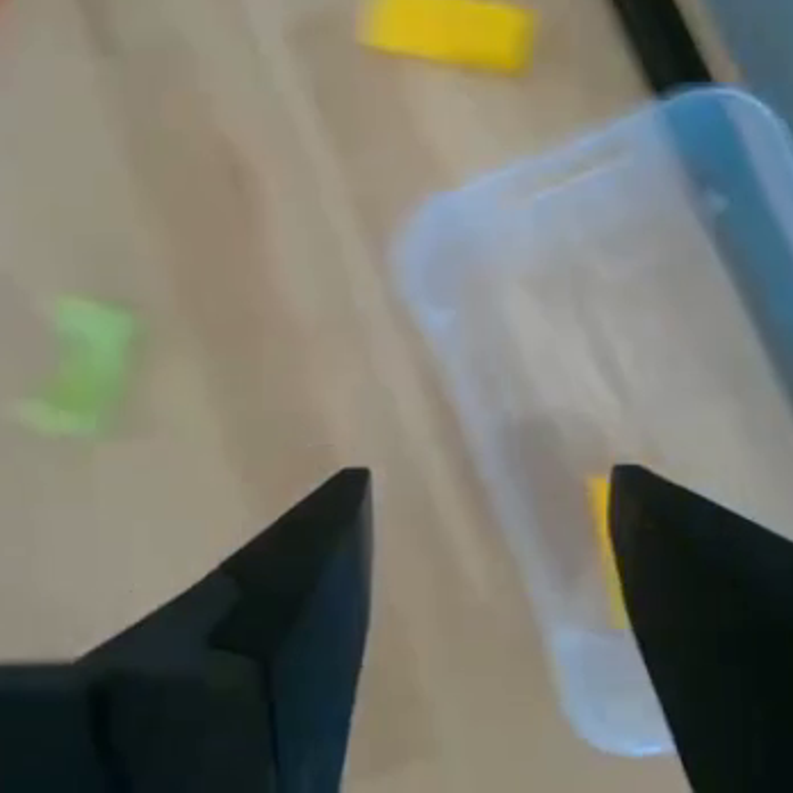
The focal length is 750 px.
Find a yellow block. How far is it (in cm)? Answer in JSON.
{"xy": [436, 26], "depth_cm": 33.6}
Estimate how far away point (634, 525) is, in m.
0.095
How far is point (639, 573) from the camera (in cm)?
9.4
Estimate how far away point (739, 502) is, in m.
0.309
